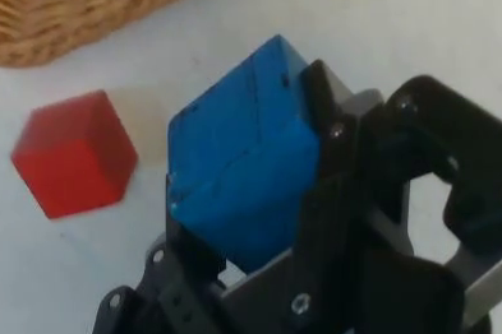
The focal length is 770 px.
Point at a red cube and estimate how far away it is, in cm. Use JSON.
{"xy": [76, 154], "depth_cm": 42.1}
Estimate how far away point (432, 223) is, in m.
0.475
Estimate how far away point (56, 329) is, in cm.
60.4
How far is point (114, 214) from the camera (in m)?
0.513
